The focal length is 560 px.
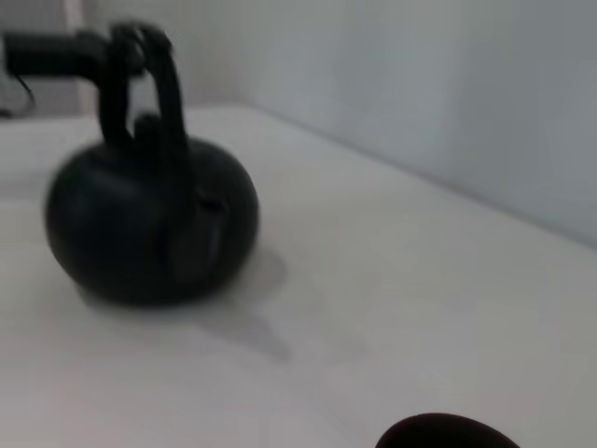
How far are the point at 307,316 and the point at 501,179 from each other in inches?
10.82

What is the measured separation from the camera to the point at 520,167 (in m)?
0.51

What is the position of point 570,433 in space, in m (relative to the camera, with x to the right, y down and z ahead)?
(0.125, 0.098, 0.269)

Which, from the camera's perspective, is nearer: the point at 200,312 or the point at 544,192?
the point at 200,312

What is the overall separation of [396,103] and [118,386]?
43.0 centimetres

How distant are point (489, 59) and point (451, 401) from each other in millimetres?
333

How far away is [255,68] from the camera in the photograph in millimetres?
813

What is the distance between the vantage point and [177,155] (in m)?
0.31

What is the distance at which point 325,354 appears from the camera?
0.32 metres

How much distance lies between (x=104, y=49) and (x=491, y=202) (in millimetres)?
368

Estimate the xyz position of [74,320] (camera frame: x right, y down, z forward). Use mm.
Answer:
(-137, 57, 339)

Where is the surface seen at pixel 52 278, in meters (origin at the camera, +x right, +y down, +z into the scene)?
(-0.169, 0.036, 0.381)

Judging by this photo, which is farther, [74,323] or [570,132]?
[570,132]

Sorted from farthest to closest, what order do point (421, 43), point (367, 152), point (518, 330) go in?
point (367, 152)
point (421, 43)
point (518, 330)

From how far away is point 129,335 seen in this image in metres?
0.33

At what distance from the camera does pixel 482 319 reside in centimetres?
35.3

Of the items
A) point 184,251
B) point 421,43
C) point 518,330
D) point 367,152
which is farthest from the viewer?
point 367,152

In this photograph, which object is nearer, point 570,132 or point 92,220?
point 92,220

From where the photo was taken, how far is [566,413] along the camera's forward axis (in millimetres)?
282

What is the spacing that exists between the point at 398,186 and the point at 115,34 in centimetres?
31.6

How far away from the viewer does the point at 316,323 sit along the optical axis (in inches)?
13.46

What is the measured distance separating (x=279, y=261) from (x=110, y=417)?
0.17 m

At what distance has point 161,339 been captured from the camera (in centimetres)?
32.4
